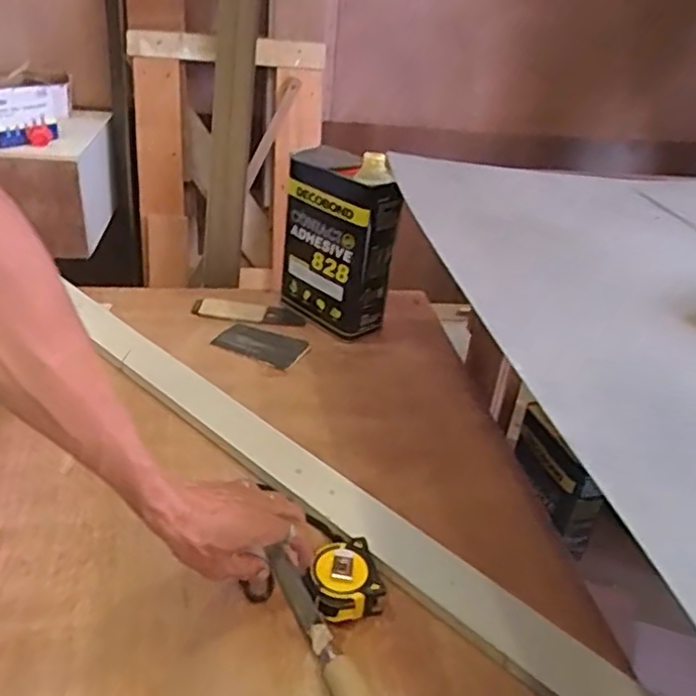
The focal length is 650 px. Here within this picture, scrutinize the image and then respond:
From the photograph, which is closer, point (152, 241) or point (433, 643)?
point (433, 643)

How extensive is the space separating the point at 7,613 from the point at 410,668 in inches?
14.12

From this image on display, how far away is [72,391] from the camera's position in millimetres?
383

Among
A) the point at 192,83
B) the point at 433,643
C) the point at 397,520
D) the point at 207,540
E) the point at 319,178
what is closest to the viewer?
the point at 207,540

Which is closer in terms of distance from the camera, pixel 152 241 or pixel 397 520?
pixel 397 520

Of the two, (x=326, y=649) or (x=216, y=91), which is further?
(x=216, y=91)

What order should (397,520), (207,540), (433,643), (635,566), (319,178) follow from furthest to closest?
(635,566) > (319,178) > (397,520) > (433,643) > (207,540)

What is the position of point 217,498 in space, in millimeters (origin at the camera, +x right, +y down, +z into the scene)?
(-107, 123, 530)

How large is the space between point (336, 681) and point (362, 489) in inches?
9.17

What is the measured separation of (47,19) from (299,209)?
916mm

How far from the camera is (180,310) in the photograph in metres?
1.059

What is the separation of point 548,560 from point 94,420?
1.608ft

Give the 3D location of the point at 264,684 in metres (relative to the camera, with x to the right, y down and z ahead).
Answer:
(-0.067, 0.270, 0.521)

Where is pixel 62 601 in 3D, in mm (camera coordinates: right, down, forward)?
(-253, 224, 573)

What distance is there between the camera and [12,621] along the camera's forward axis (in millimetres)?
563

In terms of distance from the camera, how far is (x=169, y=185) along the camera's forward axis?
1586mm

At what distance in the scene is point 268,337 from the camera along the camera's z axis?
101.5 centimetres

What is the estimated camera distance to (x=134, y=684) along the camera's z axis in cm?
51.3

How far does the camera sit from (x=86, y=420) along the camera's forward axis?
403mm

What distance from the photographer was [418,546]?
0.649m

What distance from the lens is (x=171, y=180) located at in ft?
5.193

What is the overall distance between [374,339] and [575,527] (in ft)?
1.547

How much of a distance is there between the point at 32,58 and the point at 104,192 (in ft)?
1.087
